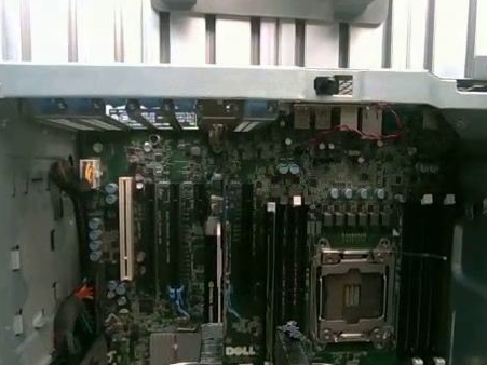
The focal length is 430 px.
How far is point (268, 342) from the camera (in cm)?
37.4
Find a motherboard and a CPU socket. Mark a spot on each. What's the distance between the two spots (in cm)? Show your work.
Motherboard: at (303, 219), depth ~ 36.8 cm
CPU socket: at (352, 282), depth ~ 37.7 cm
Gap in the image plane ~ 7.2 cm
Depth gap = 37.7 - 36.8 = 0.9 cm
Straight-line distance = sqrt(gap in the image plane**2 + depth gap**2) = sqrt(7.2**2 + 0.9**2) = 7.3 cm
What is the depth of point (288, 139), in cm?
35.4
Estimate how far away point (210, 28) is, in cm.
37.2
